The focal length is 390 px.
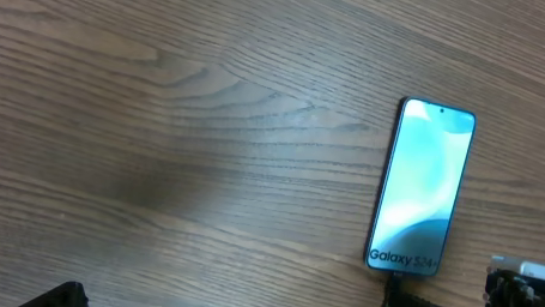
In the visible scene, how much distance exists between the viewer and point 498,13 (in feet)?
1.170

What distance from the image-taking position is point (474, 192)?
37.0 cm

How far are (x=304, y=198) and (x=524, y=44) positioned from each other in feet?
0.834

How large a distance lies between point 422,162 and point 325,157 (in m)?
0.088

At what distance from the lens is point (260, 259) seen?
1.106 feet

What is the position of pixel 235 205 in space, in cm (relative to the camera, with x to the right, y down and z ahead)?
(-3.1, 4.4, 32.9)

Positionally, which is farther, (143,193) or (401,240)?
(401,240)

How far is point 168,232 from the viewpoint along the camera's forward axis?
32.1 centimetres

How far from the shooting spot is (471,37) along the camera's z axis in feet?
1.161

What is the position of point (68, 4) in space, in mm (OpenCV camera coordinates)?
(-151, -111, 292)

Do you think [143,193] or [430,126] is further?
[430,126]

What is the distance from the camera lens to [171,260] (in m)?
0.323

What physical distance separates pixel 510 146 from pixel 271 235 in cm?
24.8

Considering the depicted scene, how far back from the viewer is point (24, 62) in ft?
0.953

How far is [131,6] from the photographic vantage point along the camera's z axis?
11.81 inches

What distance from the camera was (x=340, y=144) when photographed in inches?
13.41

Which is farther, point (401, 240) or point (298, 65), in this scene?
point (401, 240)

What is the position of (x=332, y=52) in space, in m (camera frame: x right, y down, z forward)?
(0.051, -0.085, 0.331)

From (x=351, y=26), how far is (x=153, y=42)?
0.163 meters

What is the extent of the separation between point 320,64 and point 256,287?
7.89 inches

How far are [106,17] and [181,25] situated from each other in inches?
2.19
